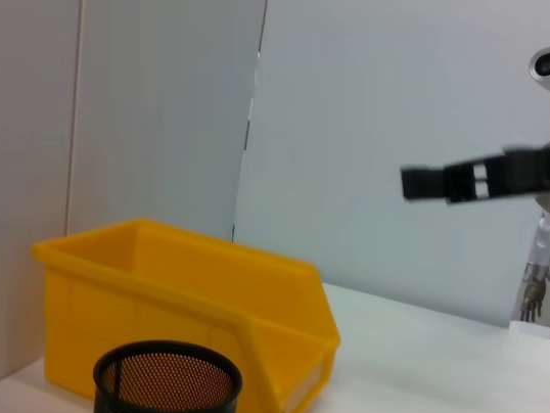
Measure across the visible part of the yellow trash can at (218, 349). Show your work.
True size ≈ 23.9 cm
Endpoints: (44, 302), (328, 379)
Size in pixels = sqrt((328 - 44)^2 + (379 - 302)^2) = 294 px
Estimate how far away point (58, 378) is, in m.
0.512
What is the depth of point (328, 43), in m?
0.823
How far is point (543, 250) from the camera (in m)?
2.298
